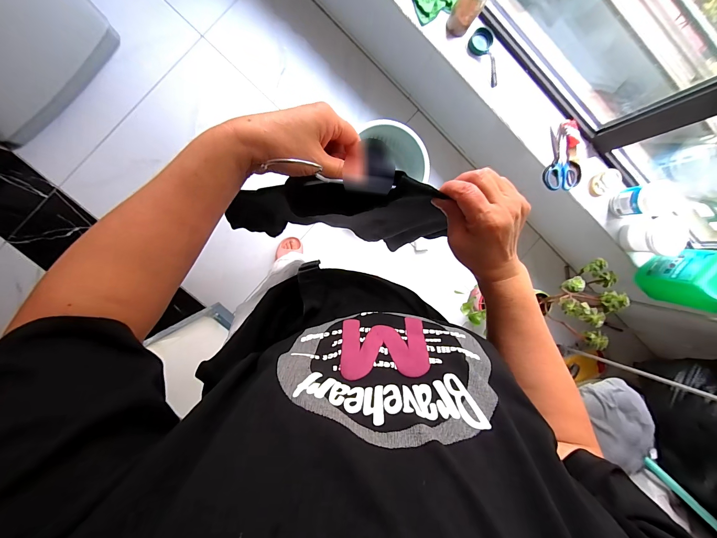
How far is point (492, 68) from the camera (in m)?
1.00
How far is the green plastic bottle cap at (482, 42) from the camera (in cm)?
98.9
